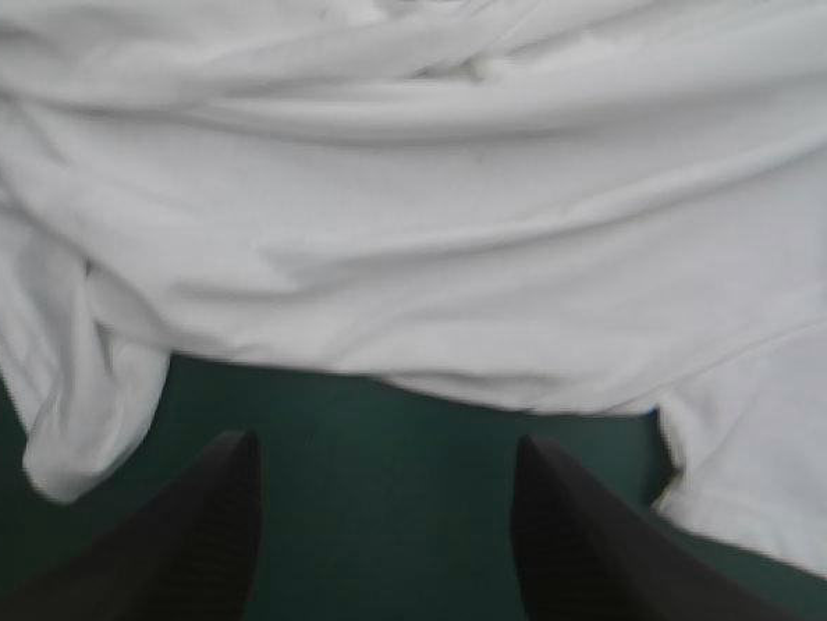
[INFO] end effector approach offset of the white T-shirt at (538, 205): 224mm
[INFO] lateral move to align with the white T-shirt at (538, 205): right by 74mm
